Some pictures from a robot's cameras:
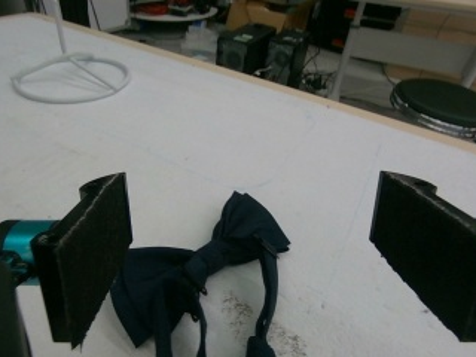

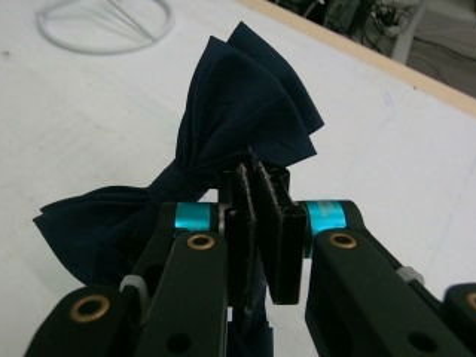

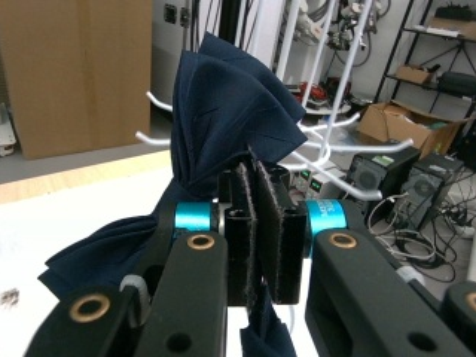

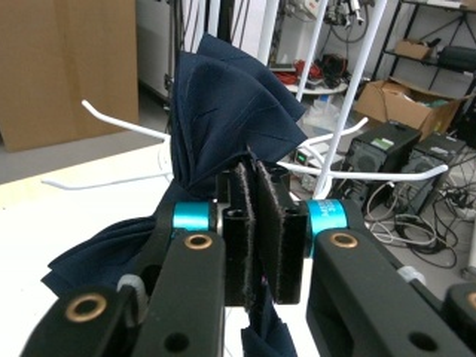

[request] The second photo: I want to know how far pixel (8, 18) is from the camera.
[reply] about 31.3 cm
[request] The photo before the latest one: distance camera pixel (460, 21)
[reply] about 258.6 cm
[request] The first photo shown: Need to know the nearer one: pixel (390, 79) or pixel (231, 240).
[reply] pixel (231, 240)
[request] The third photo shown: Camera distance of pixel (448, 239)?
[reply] about 171.5 cm
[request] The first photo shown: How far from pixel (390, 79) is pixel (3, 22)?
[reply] about 238.6 cm
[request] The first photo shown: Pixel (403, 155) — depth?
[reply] about 33.4 cm
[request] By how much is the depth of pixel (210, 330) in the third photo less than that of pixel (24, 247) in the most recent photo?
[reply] 31.6 cm
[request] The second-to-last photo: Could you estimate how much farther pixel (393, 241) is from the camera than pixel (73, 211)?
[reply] about 115.7 cm
